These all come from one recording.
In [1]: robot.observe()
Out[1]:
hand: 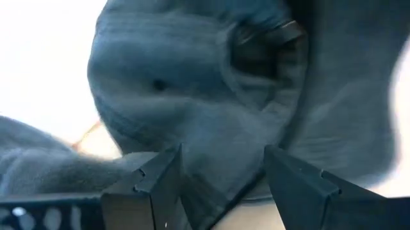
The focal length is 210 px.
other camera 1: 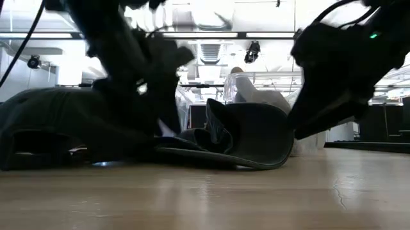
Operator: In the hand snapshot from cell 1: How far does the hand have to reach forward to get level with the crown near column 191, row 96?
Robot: 2.0 in
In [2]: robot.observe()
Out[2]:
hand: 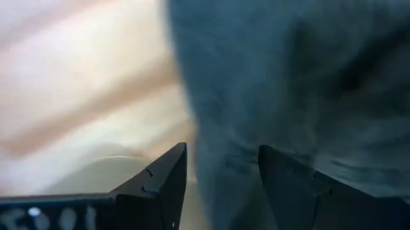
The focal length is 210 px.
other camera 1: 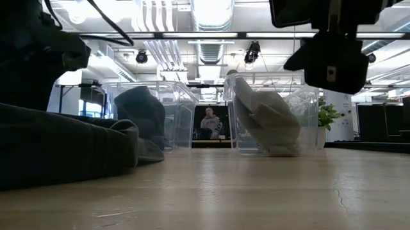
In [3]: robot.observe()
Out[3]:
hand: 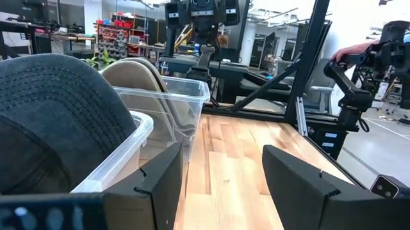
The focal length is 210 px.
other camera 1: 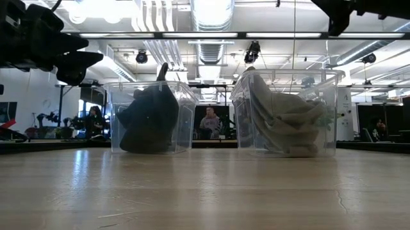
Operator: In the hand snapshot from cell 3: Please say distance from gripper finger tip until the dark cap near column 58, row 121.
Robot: 6.0 in
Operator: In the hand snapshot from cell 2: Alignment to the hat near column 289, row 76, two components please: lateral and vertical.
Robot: Right by 2.1 in; up by 1.2 in
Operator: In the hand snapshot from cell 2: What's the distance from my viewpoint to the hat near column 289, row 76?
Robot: 6.2 in
